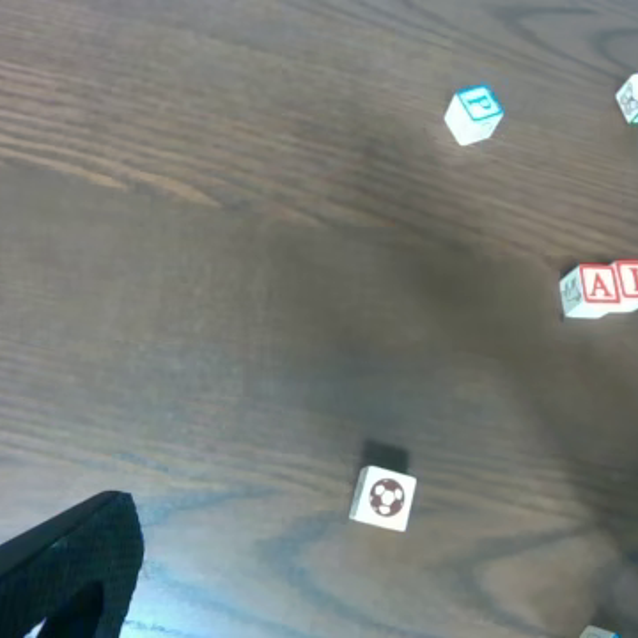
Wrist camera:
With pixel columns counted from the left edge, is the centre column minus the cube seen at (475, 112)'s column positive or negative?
negative
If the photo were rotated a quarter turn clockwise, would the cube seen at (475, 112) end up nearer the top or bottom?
bottom
